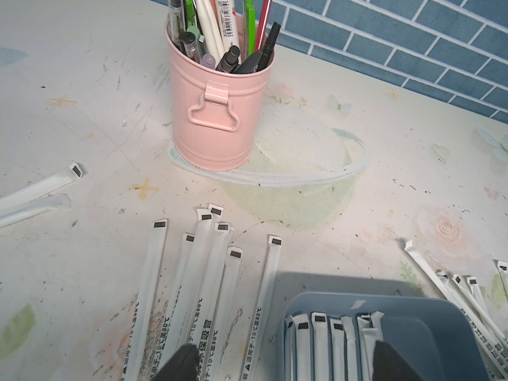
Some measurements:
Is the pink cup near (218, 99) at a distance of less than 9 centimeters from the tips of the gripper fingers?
Nope

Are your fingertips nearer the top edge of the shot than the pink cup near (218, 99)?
Nope

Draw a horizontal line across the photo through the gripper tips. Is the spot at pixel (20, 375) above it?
Nope

